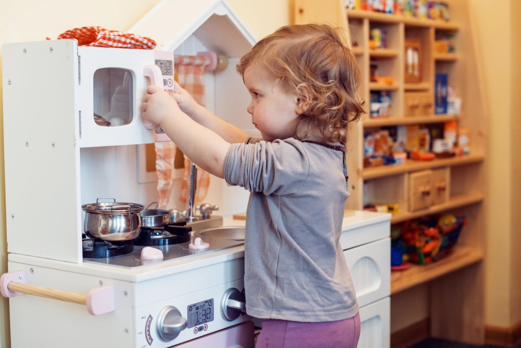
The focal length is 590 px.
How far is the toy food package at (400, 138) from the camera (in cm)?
275.4
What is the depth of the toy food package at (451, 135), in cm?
296.3
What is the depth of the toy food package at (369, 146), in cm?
247.1
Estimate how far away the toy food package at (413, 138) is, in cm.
280.9
